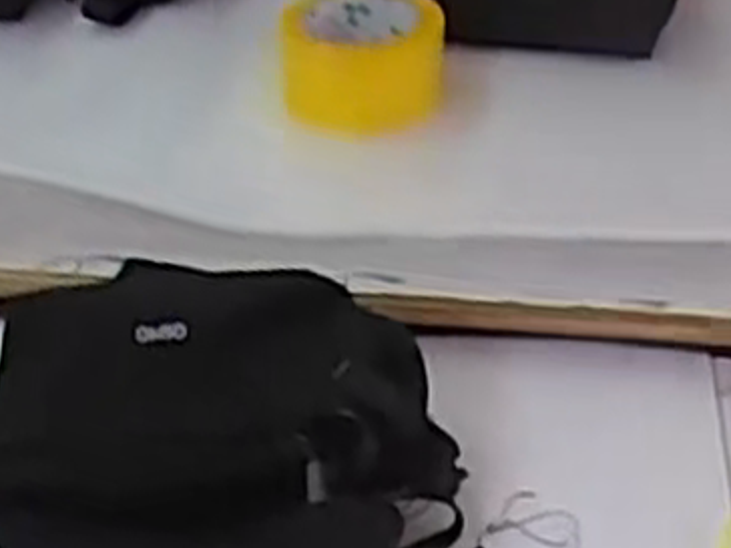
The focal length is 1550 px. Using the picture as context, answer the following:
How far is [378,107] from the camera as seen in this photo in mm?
1054

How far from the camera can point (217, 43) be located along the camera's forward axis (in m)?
1.04

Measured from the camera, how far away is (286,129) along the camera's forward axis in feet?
3.27

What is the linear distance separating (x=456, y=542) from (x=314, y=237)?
0.715ft

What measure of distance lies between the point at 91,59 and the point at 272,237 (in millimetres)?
210

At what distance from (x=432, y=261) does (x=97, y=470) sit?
0.840 ft

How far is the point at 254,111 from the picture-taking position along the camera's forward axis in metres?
0.99

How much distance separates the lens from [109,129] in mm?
941

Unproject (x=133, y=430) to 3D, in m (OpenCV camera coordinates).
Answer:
(-0.107, 0.072, 0.723)

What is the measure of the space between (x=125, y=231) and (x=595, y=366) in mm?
283

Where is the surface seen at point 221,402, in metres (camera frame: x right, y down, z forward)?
(-0.068, 0.061, 0.738)

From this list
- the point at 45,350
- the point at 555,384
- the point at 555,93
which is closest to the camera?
the point at 45,350

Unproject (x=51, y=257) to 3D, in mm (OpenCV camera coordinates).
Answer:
(-186, -10, 931)

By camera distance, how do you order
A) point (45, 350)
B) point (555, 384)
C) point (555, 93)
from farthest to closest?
point (555, 93) → point (555, 384) → point (45, 350)

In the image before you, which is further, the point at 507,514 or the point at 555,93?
the point at 555,93

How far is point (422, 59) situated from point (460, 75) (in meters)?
0.04

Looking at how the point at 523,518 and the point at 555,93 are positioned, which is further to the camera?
the point at 555,93

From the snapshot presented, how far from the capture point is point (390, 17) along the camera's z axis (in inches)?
42.16

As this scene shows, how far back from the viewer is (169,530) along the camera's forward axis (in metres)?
0.71

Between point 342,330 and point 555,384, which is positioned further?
point 555,384

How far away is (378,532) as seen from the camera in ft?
2.55

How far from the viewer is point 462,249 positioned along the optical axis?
88.0 centimetres

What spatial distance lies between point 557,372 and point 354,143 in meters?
0.24
